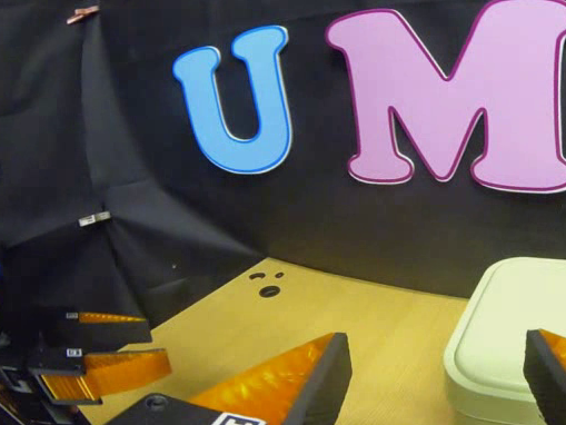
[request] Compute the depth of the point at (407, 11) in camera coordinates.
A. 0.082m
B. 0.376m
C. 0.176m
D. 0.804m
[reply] B. 0.376m
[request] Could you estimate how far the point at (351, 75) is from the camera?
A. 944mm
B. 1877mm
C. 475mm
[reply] C. 475mm
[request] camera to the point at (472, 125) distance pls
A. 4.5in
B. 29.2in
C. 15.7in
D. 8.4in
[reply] C. 15.7in
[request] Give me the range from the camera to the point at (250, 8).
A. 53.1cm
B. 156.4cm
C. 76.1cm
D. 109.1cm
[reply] A. 53.1cm
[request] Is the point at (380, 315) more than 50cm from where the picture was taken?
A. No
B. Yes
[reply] B. Yes
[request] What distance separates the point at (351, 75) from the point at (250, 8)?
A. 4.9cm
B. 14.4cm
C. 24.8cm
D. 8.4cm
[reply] C. 24.8cm
